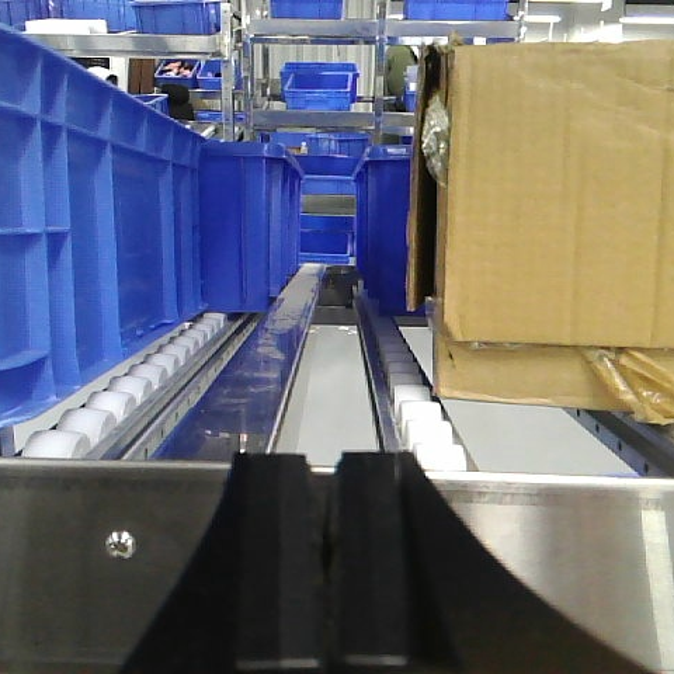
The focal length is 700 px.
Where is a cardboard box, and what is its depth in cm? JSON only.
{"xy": [593, 235], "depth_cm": 36.5}
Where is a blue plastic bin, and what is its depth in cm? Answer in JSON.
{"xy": [249, 179], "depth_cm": 72.4}
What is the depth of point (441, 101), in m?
0.394
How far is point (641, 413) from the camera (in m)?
0.381
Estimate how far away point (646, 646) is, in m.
0.235
